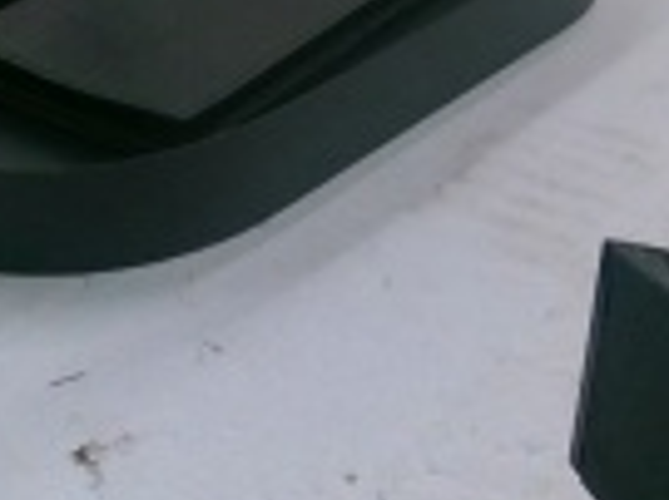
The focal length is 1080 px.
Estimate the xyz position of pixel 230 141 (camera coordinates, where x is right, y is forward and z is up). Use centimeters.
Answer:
(-2.5, 25.4, 2.5)

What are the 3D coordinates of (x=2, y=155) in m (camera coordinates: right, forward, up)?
(-0.095, 0.298, 0.027)

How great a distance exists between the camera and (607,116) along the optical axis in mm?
325

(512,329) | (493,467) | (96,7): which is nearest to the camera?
(493,467)

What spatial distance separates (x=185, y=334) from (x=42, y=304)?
0.036 m

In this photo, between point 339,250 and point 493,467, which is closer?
point 493,467

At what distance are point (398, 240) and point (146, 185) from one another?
65 millimetres

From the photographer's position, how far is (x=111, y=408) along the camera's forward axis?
0.720 feet

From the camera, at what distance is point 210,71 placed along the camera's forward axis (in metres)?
0.300

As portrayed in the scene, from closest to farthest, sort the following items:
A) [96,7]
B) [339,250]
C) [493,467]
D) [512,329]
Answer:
[493,467] → [512,329] → [339,250] → [96,7]

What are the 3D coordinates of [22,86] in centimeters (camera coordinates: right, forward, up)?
(-9.1, 30.5, 4.8)

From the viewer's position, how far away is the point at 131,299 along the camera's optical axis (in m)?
0.249

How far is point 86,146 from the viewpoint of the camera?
0.302m

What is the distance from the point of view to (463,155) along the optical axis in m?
0.305

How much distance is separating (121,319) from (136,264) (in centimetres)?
2.0

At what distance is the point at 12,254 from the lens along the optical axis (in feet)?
0.819

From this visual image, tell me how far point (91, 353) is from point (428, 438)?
7.5 centimetres

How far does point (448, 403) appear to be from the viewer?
0.745ft

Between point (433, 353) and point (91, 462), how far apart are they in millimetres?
78

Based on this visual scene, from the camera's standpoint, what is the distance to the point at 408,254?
268 mm

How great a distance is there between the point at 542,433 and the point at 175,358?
0.077m

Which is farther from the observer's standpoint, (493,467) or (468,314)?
(468,314)

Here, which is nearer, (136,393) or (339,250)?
(136,393)
